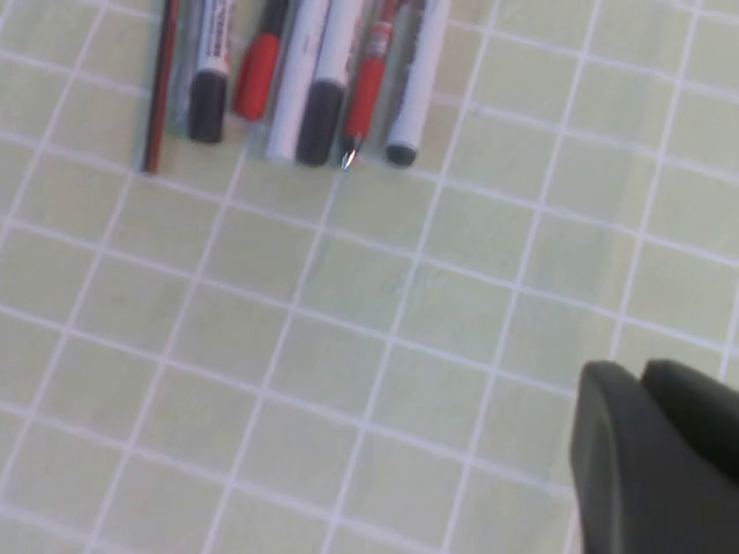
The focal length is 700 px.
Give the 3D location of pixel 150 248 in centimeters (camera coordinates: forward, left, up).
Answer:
(33.0, 9.9, 1.7)

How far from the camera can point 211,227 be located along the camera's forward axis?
1.086 ft

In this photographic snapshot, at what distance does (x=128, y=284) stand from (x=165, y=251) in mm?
23

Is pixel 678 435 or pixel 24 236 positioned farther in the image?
pixel 24 236

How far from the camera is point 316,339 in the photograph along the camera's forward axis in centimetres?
31.8

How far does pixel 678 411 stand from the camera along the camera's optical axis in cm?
9.6

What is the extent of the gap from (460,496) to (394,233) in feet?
0.398

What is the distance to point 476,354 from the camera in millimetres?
314

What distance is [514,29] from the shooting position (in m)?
0.346

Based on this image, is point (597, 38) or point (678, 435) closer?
point (678, 435)

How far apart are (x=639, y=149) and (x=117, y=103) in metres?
0.253

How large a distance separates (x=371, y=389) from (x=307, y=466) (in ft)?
0.143

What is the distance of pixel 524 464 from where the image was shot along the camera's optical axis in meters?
0.302

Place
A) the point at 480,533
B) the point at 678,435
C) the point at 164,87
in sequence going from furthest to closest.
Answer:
the point at 164,87, the point at 480,533, the point at 678,435

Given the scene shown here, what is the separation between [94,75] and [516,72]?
0.208m

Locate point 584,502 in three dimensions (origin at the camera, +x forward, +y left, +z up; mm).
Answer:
(113, -36, -35)

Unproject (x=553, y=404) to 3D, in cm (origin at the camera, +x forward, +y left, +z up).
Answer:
(30.8, -8.5, -5.3)

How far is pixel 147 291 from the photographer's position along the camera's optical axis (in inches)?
12.82

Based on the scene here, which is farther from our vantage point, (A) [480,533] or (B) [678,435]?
(A) [480,533]

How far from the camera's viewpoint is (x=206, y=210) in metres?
0.333

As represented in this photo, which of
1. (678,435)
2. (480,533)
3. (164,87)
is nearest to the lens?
(678,435)

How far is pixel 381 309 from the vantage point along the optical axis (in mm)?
320

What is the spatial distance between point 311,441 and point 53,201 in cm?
16.9
